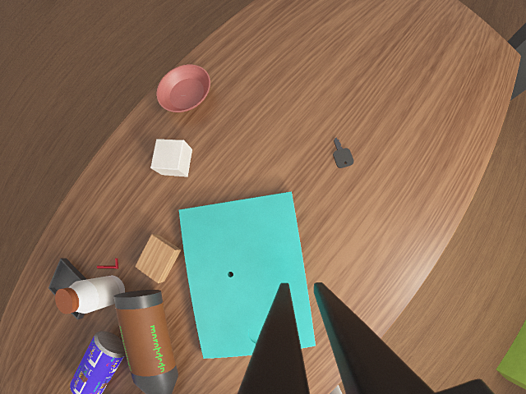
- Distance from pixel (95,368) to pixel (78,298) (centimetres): 13.1
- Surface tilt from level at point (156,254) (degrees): 0
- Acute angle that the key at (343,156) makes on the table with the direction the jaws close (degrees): 72
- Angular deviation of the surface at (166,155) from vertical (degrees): 90
